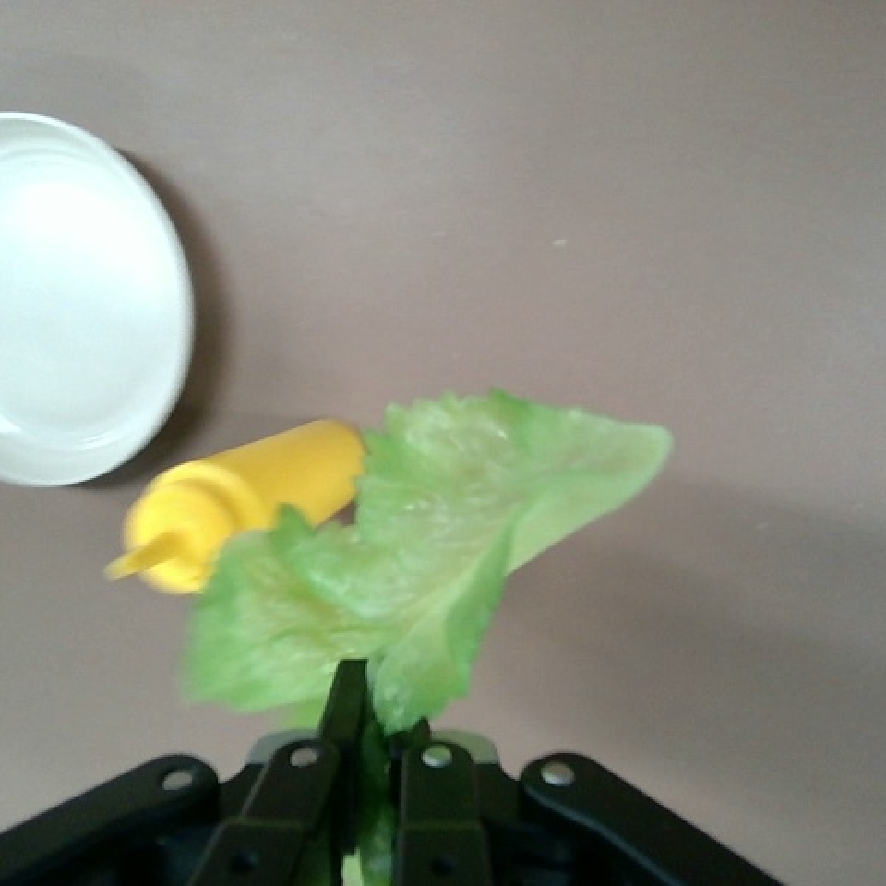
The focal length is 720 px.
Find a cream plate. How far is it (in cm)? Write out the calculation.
Location: (24, 298)
Edges: (28, 113), (28, 486)
Size in the image = 486 − 113 = 373 px
Physical size ≈ 19.8 cm
Depth = focal length × physical size / size in the image = 720 × 19.8 / 373 = 38.2 cm
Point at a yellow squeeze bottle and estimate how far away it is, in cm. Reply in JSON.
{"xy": [235, 504], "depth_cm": 25.2}
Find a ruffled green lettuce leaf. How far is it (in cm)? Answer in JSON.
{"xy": [429, 536], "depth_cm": 16.6}
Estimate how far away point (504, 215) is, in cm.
34.4
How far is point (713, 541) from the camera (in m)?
0.350
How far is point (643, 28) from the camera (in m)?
0.317
